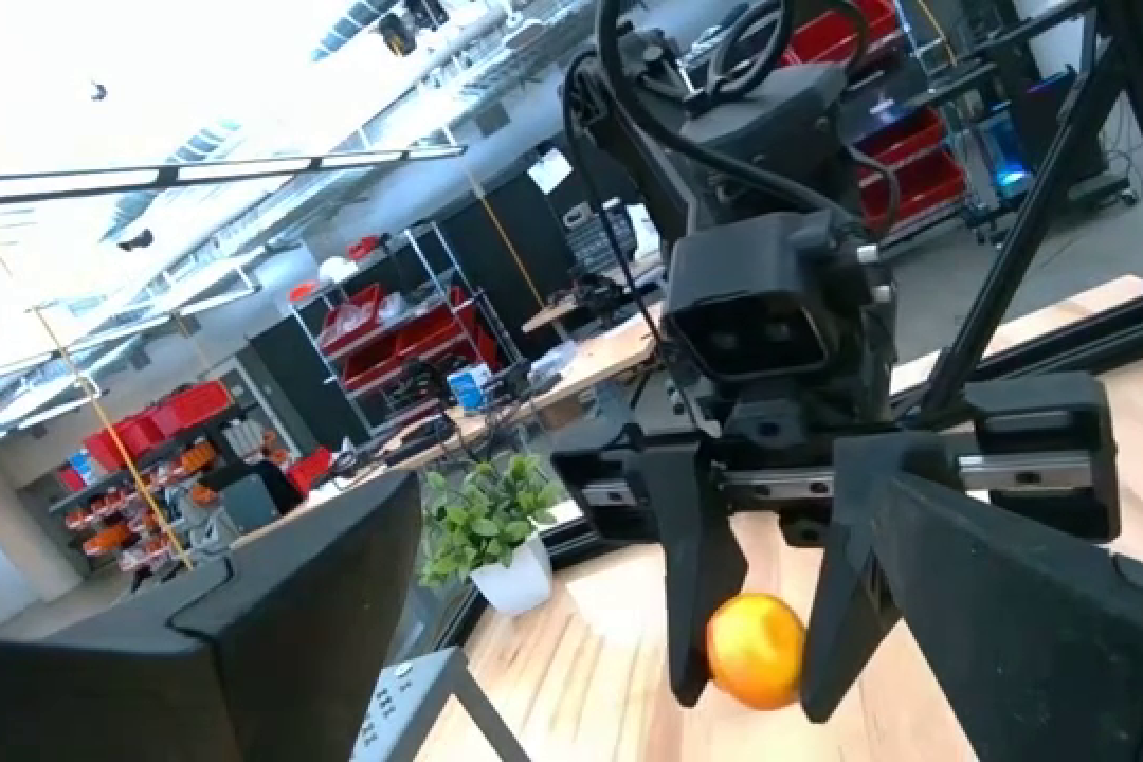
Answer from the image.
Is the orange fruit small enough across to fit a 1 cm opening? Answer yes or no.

no

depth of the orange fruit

about 17.9 cm

